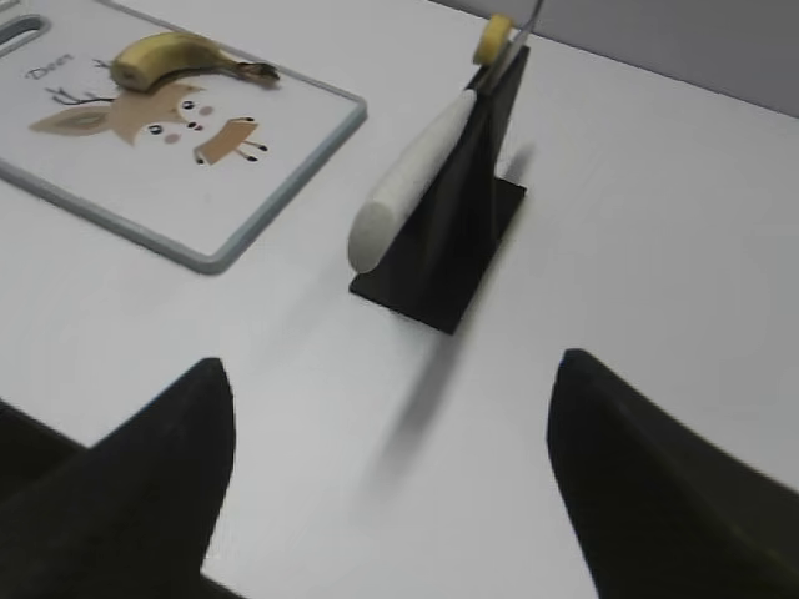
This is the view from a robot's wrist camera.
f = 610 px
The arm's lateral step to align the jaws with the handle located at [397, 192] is 0.004 m to the right.
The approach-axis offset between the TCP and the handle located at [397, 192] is 0.157 m.
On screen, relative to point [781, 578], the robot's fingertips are higher.
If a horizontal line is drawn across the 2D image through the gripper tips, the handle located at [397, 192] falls above it.
